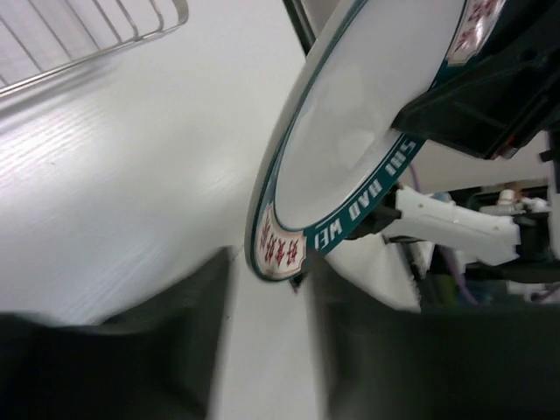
- Give the depth of the surface at (528,282) relative to the camera.
Options: 0.235 m | 0.500 m | 0.342 m
- 0.500 m
- Between the surface at (221,283) and the surface at (137,161), which is further from where the shot was taken?
Options: the surface at (137,161) | the surface at (221,283)
- the surface at (137,161)
- Is the surface at (290,339) nearer to the point the photo was taken from than the surface at (322,318)?
Options: No | Yes
- No
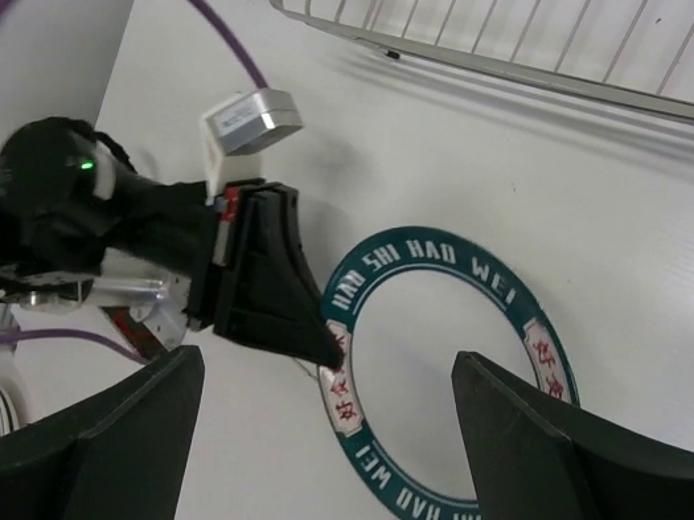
- Give the depth of the surface at (116,324) relative to the camera.
Options: 0.322 m | 0.608 m
- 0.608 m
- Between the surface at (299,140) and the surface at (565,3), which is further from where the shot was taken?
Options: the surface at (299,140) | the surface at (565,3)
- the surface at (299,140)
- Is the surface at (214,242) nearer to the point the photo was taken from than the surface at (316,222)?
Options: Yes | No
- Yes
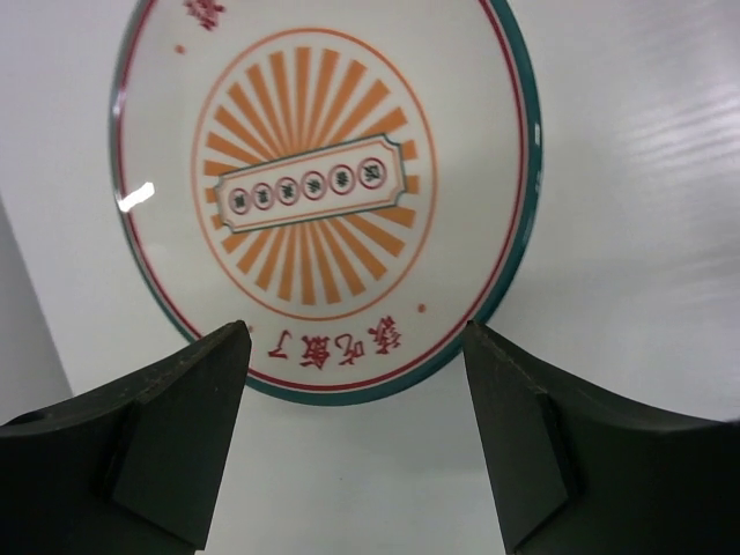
- Give the depth of the surface at (252,513) relative to the camera.
Options: 0.261 m | 0.489 m | 0.139 m | 0.075 m
- 0.261 m
- Between the surface at (35,73) and the surface at (604,345), which is further from where the shot was taken?
Options: the surface at (35,73) | the surface at (604,345)
- the surface at (35,73)
- Is the surface at (468,234) nearer to the point the photo was taken from than the surface at (63,132)?
Options: No | Yes
- Yes
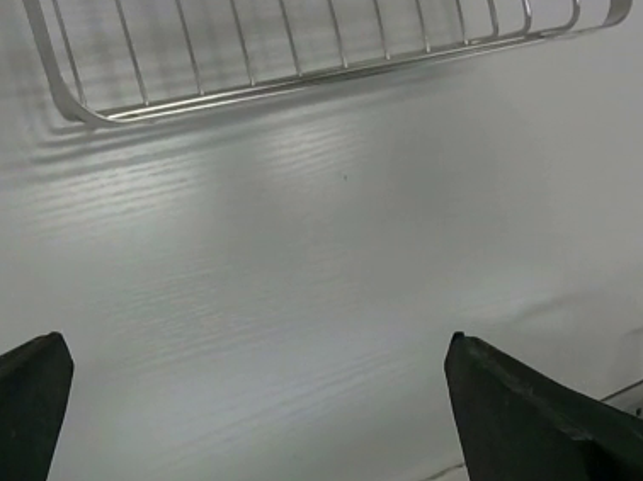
- Give the depth of the surface at (45,311) relative to the camera.
Options: 0.213 m | 0.326 m | 0.139 m
- 0.326 m
- Between the surface at (366,2) and the surface at (461,393), which is further from where the shot was taken?
Options: the surface at (366,2) | the surface at (461,393)
- the surface at (366,2)
- Is the surface at (449,424) nearer to the point the photo was taken from than the surface at (177,41)?
Options: No | Yes
- No
